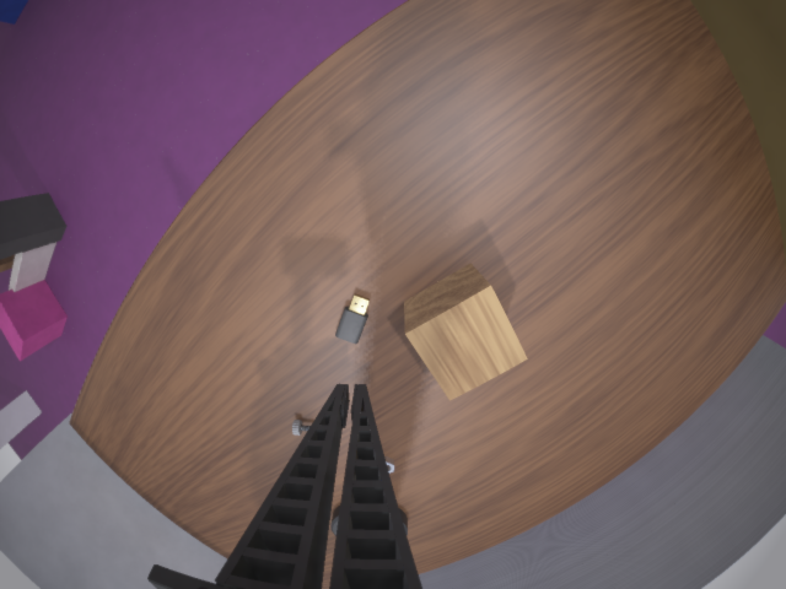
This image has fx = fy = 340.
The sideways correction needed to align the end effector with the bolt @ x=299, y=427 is 6.3 centimetres left.
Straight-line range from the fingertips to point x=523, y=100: 22.3 centimetres.
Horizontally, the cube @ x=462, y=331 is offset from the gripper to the right.
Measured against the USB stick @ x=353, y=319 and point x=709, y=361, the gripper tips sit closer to the USB stick @ x=353, y=319.
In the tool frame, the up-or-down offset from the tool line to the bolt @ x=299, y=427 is 10.7 centimetres down.
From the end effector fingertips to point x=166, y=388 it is 25.8 centimetres.
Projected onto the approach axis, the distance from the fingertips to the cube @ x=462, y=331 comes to 4.4 centimetres.
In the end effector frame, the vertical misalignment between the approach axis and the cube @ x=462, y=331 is 1.1 centimetres up.
